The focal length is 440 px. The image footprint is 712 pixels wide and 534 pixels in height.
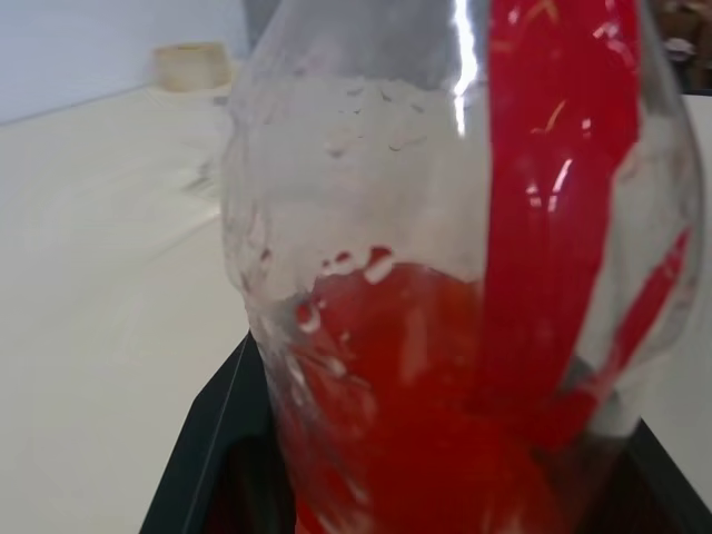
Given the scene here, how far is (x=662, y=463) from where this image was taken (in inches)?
2.68

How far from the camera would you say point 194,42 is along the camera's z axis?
2.436ft

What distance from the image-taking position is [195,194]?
0.362 metres

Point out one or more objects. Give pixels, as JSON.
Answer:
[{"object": "red drink", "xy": [423, 423]}]

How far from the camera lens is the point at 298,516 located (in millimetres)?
66

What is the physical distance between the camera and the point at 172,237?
0.314 m

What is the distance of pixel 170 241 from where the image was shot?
1.015ft

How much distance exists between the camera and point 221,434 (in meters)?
0.062

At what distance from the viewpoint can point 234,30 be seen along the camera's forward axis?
2.689 feet

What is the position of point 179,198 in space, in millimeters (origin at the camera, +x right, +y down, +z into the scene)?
(-147, -59, 363)
